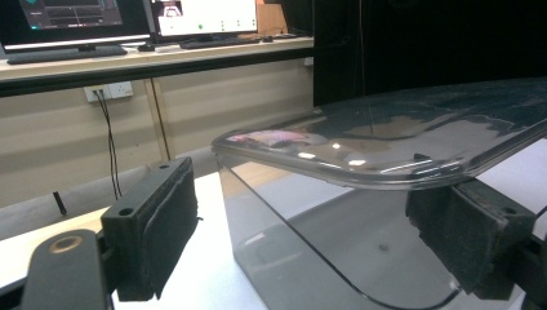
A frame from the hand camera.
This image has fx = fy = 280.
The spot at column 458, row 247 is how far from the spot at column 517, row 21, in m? 1.271 metres
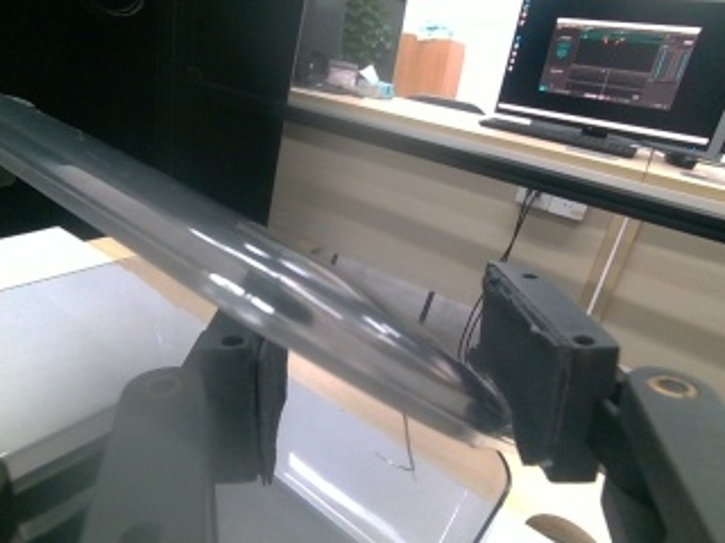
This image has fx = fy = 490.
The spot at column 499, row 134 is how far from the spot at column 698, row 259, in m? 0.560 metres
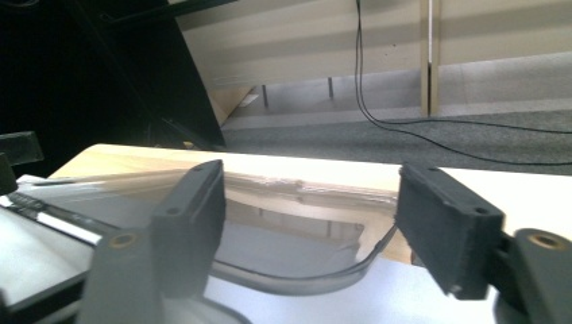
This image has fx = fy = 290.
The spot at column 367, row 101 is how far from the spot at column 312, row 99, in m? 0.344 metres
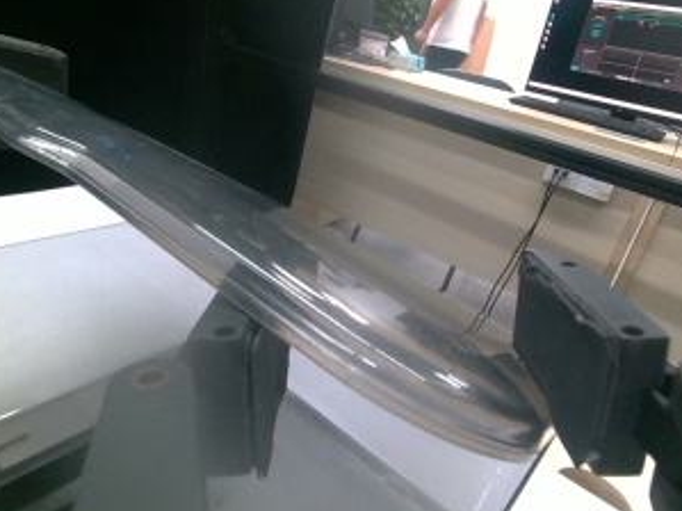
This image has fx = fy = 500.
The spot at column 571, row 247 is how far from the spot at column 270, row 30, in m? 0.978 metres
